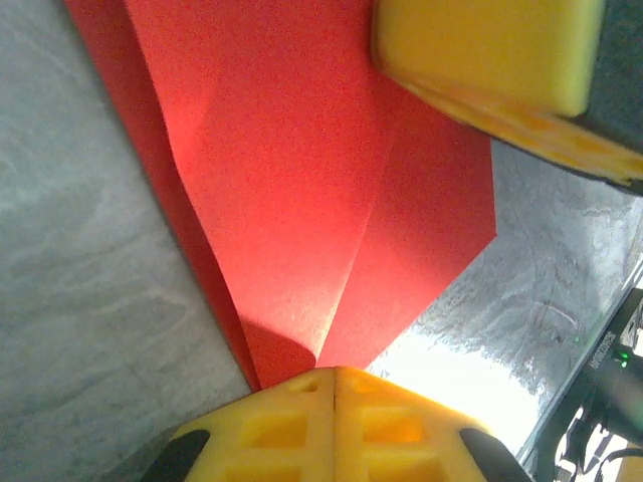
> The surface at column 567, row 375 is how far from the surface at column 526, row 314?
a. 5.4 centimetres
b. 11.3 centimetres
b. 11.3 centimetres
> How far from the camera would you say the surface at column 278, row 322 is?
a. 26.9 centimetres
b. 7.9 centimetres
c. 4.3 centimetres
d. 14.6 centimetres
b. 7.9 centimetres
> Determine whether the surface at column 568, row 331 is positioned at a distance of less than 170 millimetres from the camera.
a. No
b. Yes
a. No
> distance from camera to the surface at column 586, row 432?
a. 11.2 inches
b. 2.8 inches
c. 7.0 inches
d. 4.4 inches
a. 11.2 inches
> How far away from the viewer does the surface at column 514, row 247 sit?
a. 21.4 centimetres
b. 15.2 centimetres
b. 15.2 centimetres
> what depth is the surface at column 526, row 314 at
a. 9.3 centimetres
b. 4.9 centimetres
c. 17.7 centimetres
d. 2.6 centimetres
c. 17.7 centimetres
